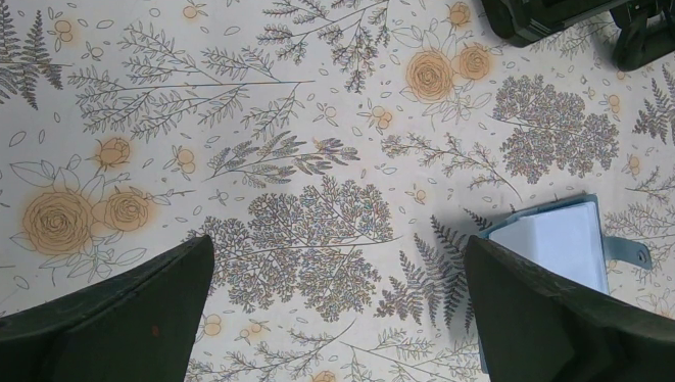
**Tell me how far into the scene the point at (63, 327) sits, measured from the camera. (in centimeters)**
7.3

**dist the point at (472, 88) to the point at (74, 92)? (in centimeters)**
28.5

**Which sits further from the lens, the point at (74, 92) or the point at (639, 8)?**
point at (639, 8)

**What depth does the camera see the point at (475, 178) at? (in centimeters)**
35.1

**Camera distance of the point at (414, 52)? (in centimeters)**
33.6

